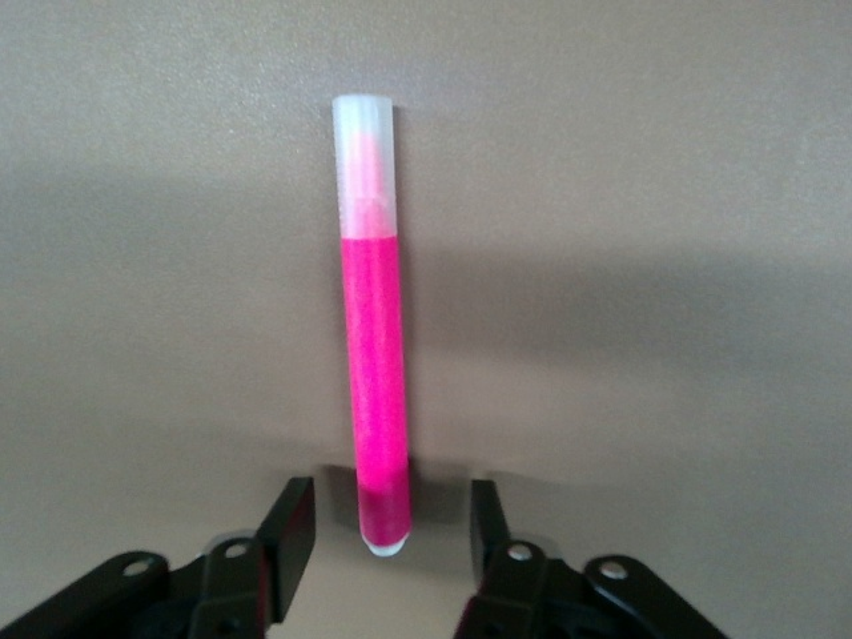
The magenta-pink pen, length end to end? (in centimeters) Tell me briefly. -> Somewhere around 12.9 cm.
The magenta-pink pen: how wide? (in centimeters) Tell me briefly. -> Approximately 1.5 cm.
